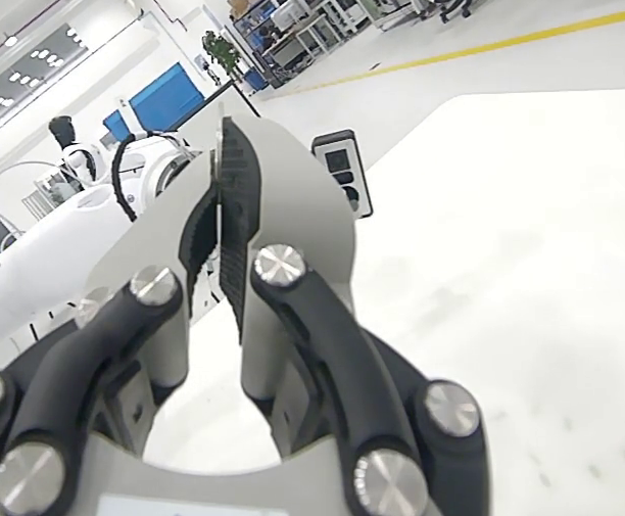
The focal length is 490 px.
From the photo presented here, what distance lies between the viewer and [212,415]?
0.548 metres

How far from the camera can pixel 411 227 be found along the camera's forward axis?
56.5cm

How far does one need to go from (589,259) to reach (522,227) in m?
0.074

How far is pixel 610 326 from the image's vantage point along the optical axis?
1.114 feet

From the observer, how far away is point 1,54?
5.033 metres

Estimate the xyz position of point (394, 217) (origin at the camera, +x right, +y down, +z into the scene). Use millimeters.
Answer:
(96, -51, 604)

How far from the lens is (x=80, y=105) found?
5.325 meters

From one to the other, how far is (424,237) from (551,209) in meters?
0.120

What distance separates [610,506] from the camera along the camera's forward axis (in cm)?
27.3

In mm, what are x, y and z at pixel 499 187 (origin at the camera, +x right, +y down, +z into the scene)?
(179, -71, 515)

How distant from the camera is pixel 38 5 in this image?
4983mm

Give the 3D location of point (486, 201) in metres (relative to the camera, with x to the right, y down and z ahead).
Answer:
(0.165, -0.058, 0.512)

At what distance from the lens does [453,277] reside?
0.463 metres

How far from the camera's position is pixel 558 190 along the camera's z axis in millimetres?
460

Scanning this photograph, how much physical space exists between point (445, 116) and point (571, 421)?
0.492m
